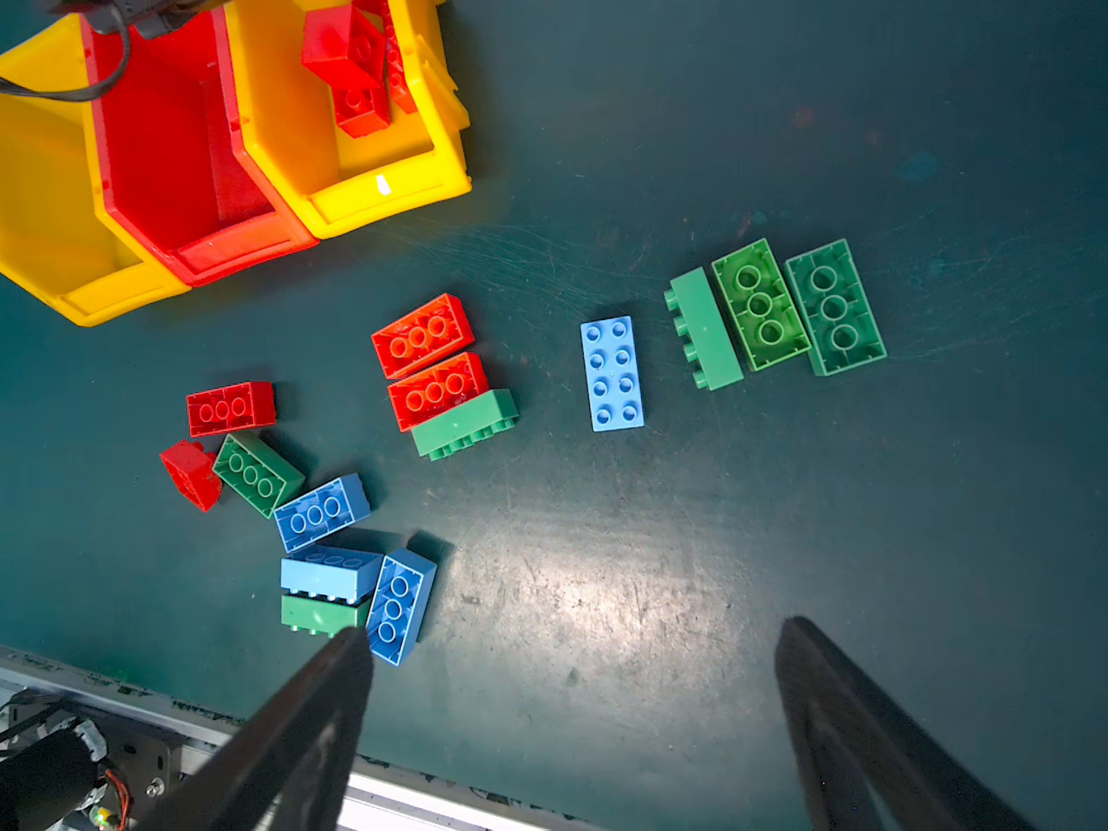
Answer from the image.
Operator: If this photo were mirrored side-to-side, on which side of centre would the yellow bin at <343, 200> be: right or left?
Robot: Right
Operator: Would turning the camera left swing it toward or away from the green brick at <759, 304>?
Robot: Away from
